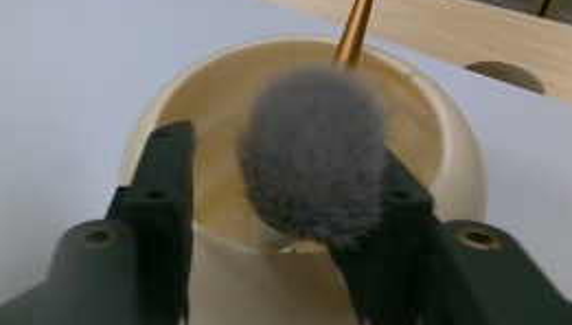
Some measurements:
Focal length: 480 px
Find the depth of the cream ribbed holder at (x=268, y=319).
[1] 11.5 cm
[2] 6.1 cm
[1] 11.5 cm
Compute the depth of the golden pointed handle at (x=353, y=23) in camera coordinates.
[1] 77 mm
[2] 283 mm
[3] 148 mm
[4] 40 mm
[3] 148 mm
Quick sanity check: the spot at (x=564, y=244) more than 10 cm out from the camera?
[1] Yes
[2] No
[1] Yes
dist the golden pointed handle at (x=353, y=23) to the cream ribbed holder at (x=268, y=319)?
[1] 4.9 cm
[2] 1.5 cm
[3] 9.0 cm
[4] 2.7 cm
[3] 9.0 cm
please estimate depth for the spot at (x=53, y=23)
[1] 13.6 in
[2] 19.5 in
[1] 13.6 in
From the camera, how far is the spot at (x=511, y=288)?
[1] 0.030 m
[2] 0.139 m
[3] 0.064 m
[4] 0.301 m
[3] 0.064 m
